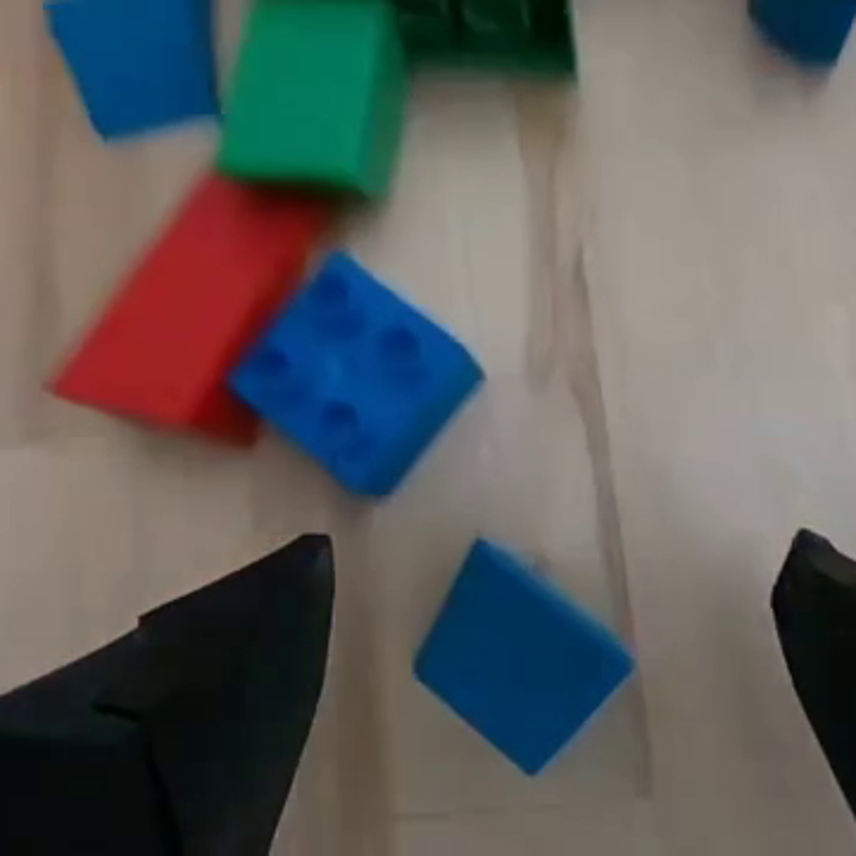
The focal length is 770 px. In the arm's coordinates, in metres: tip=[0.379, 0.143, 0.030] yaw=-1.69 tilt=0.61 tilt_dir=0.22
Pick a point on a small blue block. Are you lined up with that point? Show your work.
Small blue block: at (524, 655)
Going straight down, the gripper lands at: (587, 570)
Offset right in the picture ≈ -0.011 m
Offset up in the picture ≈ -0.014 m
Picture right, in the arm's axes = (cos(yaw), sin(yaw)) = (cos(-1.69), sin(-1.69)) = (-0.119, -0.993)
Picture up, in the arm's axes = (-sin(yaw), cos(yaw)) = (0.993, -0.119)
Move = offset right × picture right + offset up × picture up = -0.011 × (-0.119, -0.993) + (-0.014) × (0.993, -0.119) = (-0.013, 0.013) m
Goal = tip + move = (0.379, 0.143) + (-0.013, 0.013) = (0.366, 0.156) m
Length of the move = √((-0.013)² + 0.013²) = 0.018 m
Lined up (within 0.02 m)? 0.018 < 0.02, so yes
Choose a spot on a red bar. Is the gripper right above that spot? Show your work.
Red bar: at (186, 310)
Going straight down, the gripper lands at: (587, 570)
Offset right in the picture ≈ -0.076 m
Offset up in the picture ≈ 0.050 m
Picture right, in the arm's axes = (cos(yaw), sin(yaw)) = (cos(-1.69), sin(-1.69)) = (-0.119, -0.993)
Picture up, in the arm's axes = (-sin(yaw), cos(yaw)) = (0.993, -0.119)
Move = offset right × picture right + offset up × picture up = -0.076 × (-0.119, -0.993) + 0.050 × (0.993, -0.119) = (0.059, 0.070) m
Goal = tip + move = (0.379, 0.143) + (0.059, 0.070) = (0.438, 0.213) m
Length of the move = √(0.059² + 0.070²) = 0.092 m
Lined up (within 0.02 m)? 0.092 ≥ 0.02, so no
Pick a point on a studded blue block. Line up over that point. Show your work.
Studded blue block: at (350, 372)
Going straight down, the gripper lands at: (587, 570)
Offset right in the picture ≈ -0.040 m
Offset up in the picture ≈ 0.034 m
Picture right, in the arm's axes = (cos(yaw), sin(yaw)) = (cos(-1.69), sin(-1.69)) = (-0.119, -0.993)
Picture up, in the arm's axes = (-sin(yaw), cos(yaw)) = (0.993, -0.119)
Move = offset right × picture right + offset up × picture up = -0.040 × (-0.119, -0.993) + 0.034 × (0.993, -0.119) = (0.039, 0.036) m
Goal = tip + move = (0.379, 0.143) + (0.039, 0.036) = (0.418, 0.179) m
Length of the move = √(0.039² + 0.036²) = 0.053 m
Lined up to begin with (within 0.02 m)? 0.053 ≥ 0.02, so no
